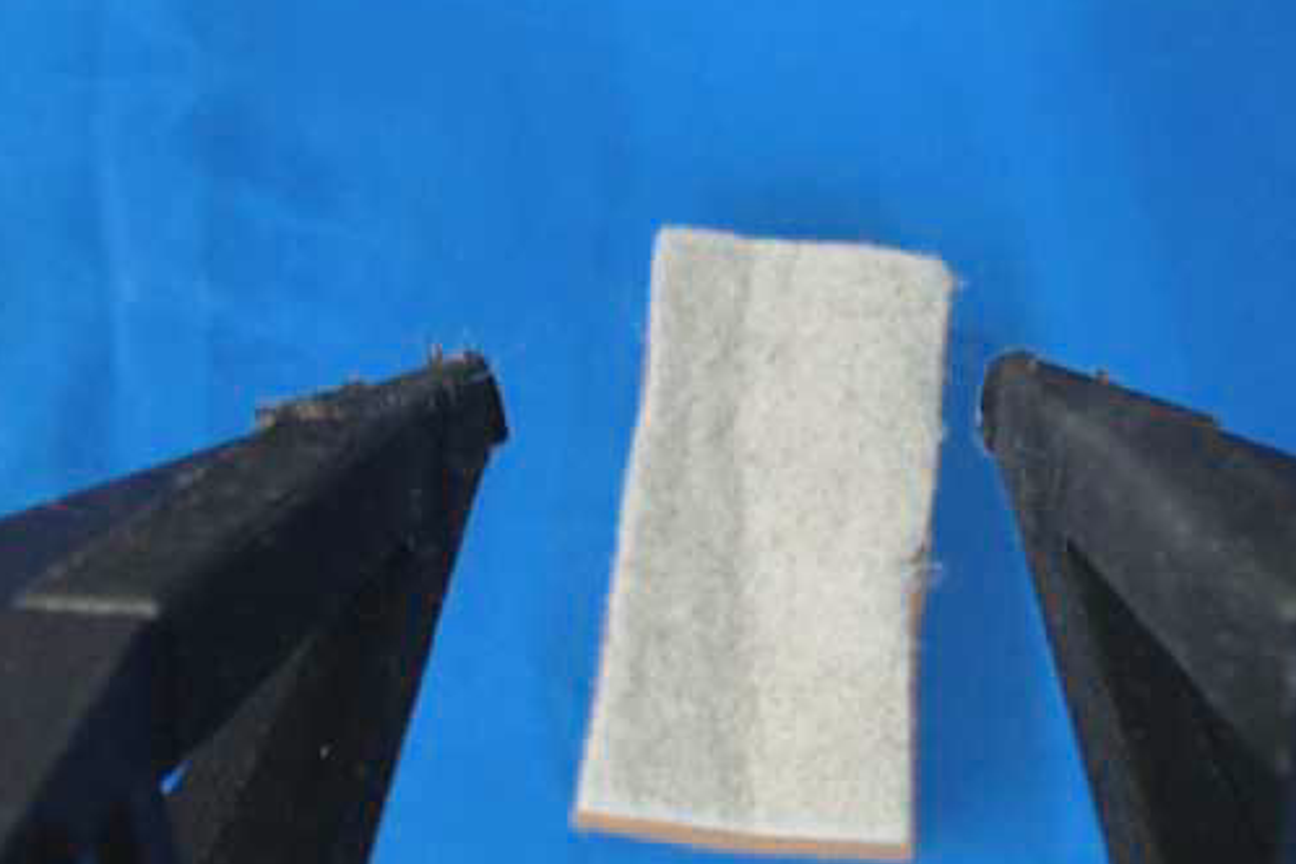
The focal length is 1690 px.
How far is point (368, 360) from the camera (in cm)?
33.6
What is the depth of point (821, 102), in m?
0.358
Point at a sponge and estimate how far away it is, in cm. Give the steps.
Position in the image: (776, 537)
Edge pixels: (742, 849), (796, 240)
Size in the image = √((796 − 742)² + (849 − 240)²) = 611 px
Actual size ≈ 11.1 cm
Depth = focal length × actual size / size in the image = 1690 × 11.1 / 611 = 30.7 cm
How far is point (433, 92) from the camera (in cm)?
35.9
